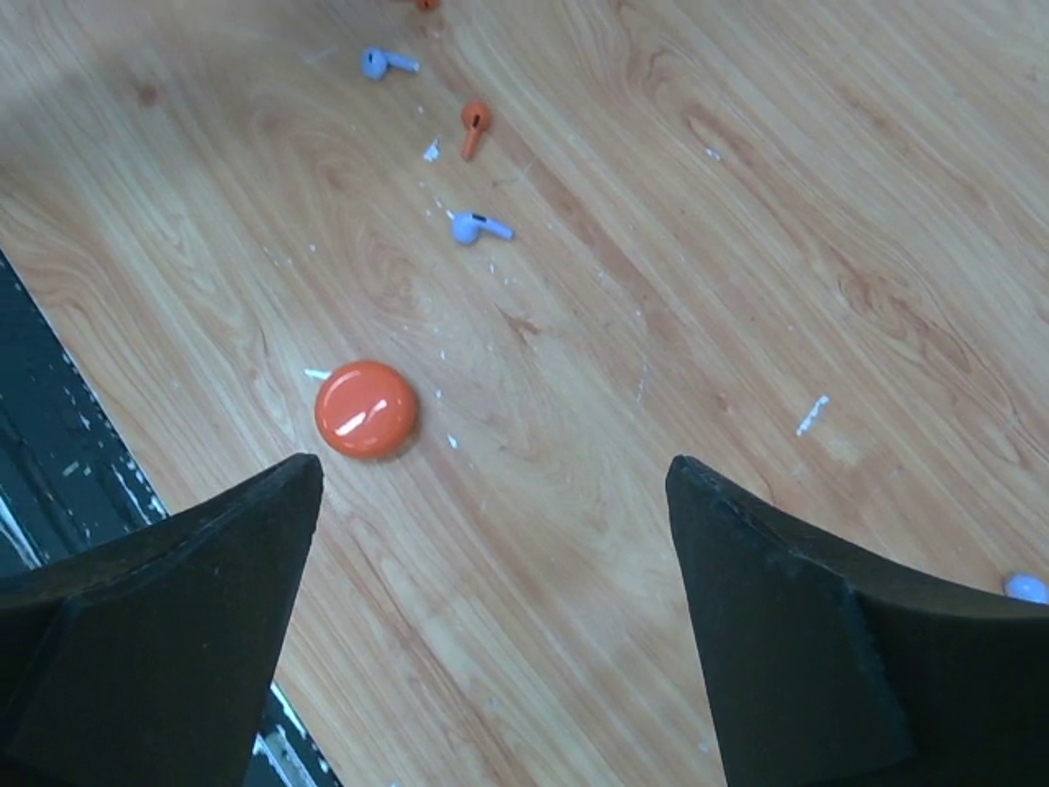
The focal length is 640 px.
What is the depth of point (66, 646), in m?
0.07
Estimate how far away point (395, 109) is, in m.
0.37
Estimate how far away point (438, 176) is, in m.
0.36
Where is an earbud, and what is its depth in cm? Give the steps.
Pixel: (377, 61)
Endpoints: (361, 63), (418, 63)
Apparent span = 418 - 361 = 57 px
Physical span ≈ 3.3 cm
Distance = focal length · physical span / apparent span = 640 · 3.3 / 57 = 37.1 cm
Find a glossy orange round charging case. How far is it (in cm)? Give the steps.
Pixel: (366, 410)
Endpoints: (315, 409), (417, 409)
Apparent span = 417 - 315 = 102 px
Physical span ≈ 5.0 cm
Distance = focal length · physical span / apparent span = 640 · 5.0 / 102 = 31.4 cm
